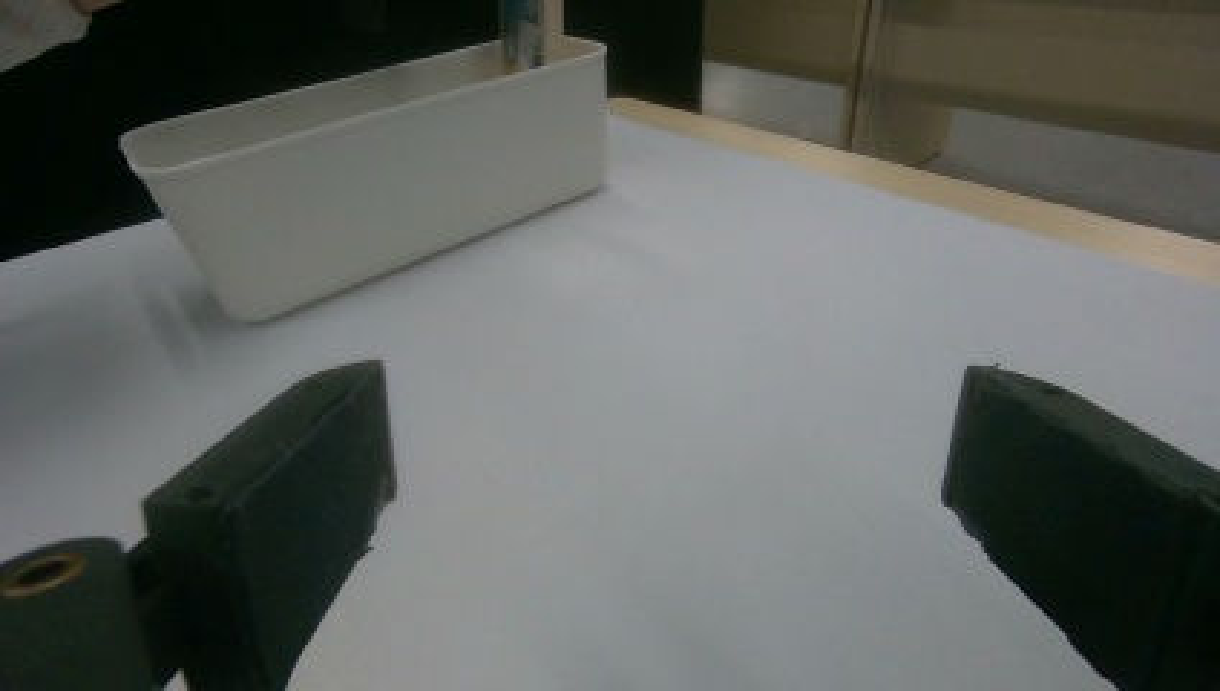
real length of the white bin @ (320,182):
25.9 centimetres
